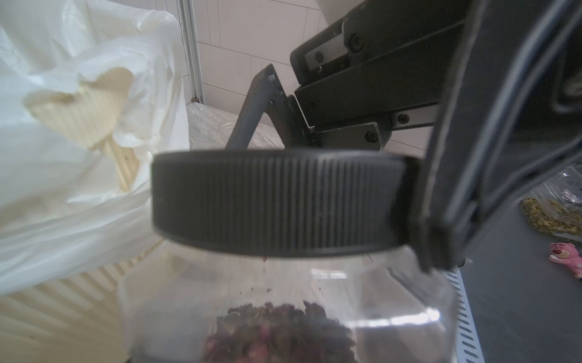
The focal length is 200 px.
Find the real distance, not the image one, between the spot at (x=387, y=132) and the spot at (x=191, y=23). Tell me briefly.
About 783 mm.
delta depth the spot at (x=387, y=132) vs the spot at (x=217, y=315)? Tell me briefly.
81 mm behind.
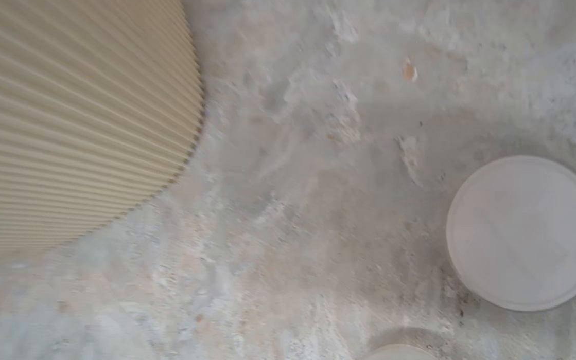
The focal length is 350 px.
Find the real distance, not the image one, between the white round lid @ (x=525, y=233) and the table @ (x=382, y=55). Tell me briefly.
About 112 mm.
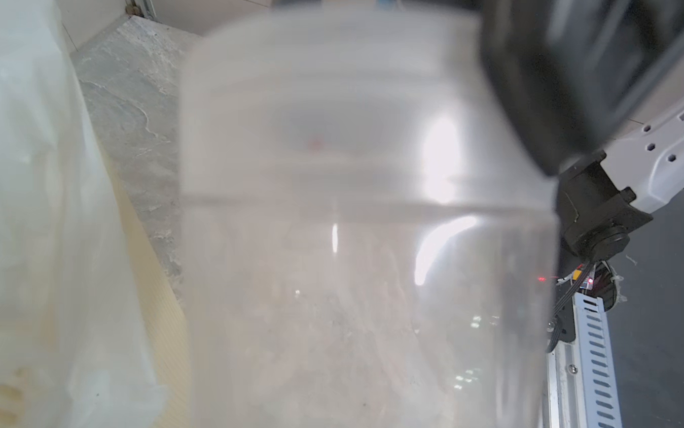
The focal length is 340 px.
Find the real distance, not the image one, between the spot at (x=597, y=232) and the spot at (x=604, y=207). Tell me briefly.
About 29 mm.
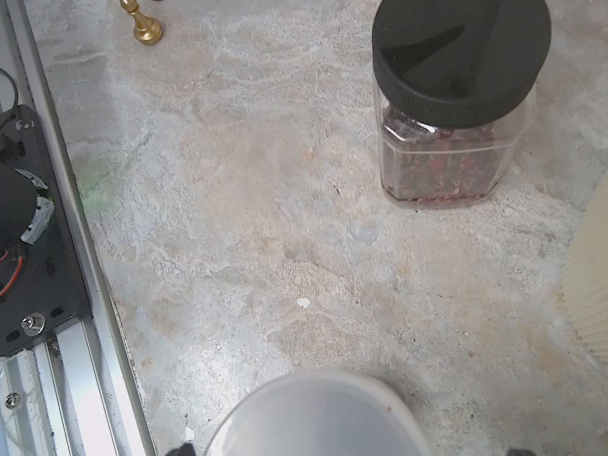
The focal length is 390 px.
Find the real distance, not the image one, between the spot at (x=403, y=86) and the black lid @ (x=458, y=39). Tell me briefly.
About 37 mm.
